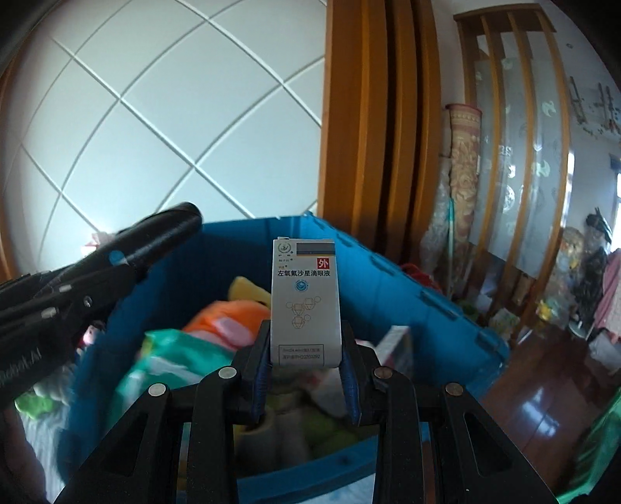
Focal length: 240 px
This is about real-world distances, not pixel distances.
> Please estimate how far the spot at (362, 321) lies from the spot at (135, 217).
Close to 80.1 cm.
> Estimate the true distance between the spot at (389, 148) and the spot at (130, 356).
Roughly 91.1 cm in a straight line.
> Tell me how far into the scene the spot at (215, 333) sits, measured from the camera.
It's 24.3 cm away.
